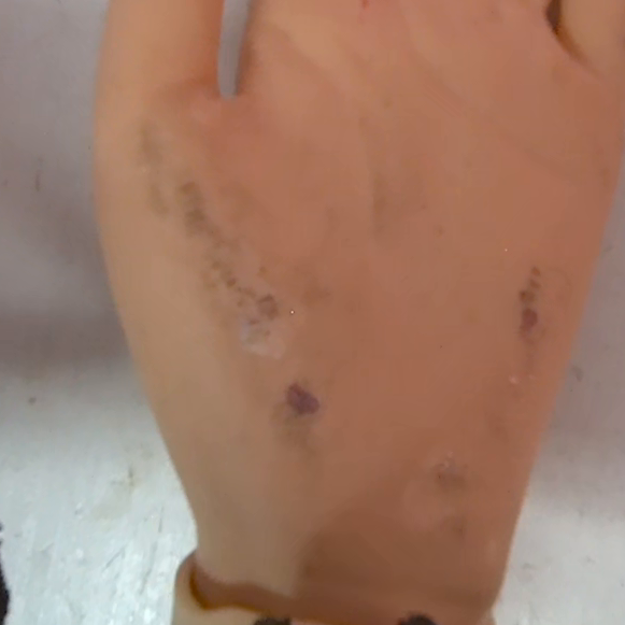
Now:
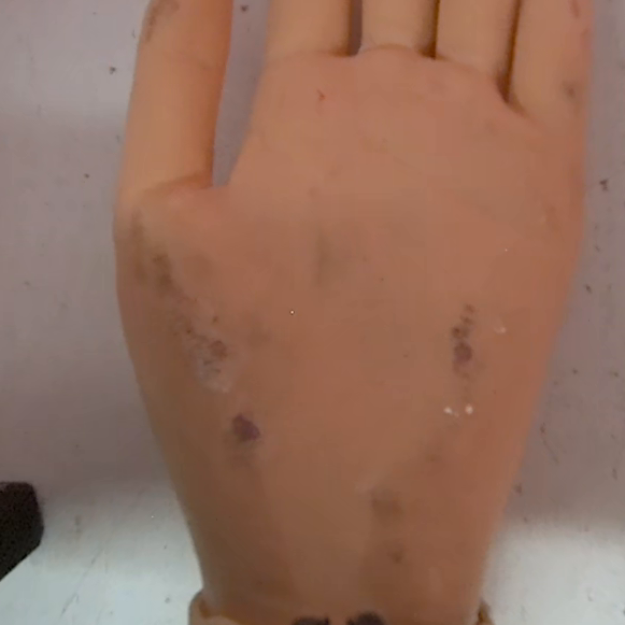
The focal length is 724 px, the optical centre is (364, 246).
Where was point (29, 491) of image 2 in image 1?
moved
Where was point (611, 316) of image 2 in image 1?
out of view
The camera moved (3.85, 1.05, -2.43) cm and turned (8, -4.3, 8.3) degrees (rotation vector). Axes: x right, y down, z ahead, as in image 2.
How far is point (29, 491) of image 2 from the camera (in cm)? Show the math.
In image 1: it moved, so can't triangulate
Depth ≈ 17.4 cm
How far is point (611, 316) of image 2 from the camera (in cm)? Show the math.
In image 1: out of view, so can't triangulate
Depth ≈ 15.4 cm
